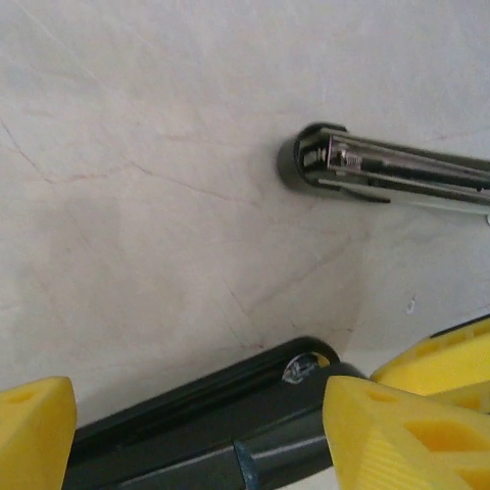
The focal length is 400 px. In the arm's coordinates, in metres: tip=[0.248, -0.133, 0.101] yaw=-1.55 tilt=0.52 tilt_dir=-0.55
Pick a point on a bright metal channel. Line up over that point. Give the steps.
Bright metal channel: at (417, 168)
Spot straight below the gripper: (139, 322)
Gap right in the image ≈ 0.119 m
Gap up in the image ≈ 0.068 m
Image right, in the arm's axes = (cos(yaw), sin(yaw)) = (cos(-1.55), sin(-1.55)) = (0.021, -1.000)
Image up, in the arm's axes = (-sin(yaw), cos(yaw)) = (1.000, 0.021)
Move = gap right × image right + gap up × image up = 0.119 × (0.021, -1.000) + 0.068 × (1.000, 0.021) = (0.070, -0.118) m
Target = tip + move = (0.248, -0.133) + (0.070, -0.118) = (0.318, -0.251) m
Distance to move = √(0.070² + (-0.118)²) = 0.137 m
Lined up to begin with (within 0.02 m)? 0.137 ≥ 0.02, so no
